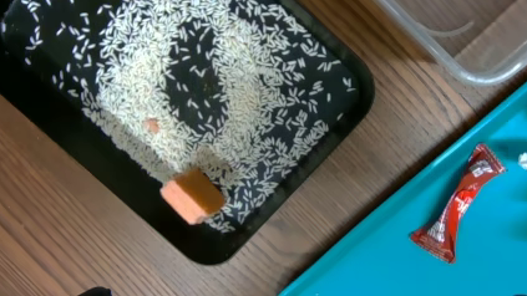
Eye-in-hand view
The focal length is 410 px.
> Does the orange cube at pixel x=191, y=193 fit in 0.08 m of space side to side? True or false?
true
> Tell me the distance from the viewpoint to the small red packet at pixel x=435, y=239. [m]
Approximately 0.290 m.
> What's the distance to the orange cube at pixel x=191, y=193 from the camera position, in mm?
The orange cube at pixel x=191, y=193 sits about 289 mm away.
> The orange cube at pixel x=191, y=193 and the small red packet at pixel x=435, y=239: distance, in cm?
I get 17.8 cm.
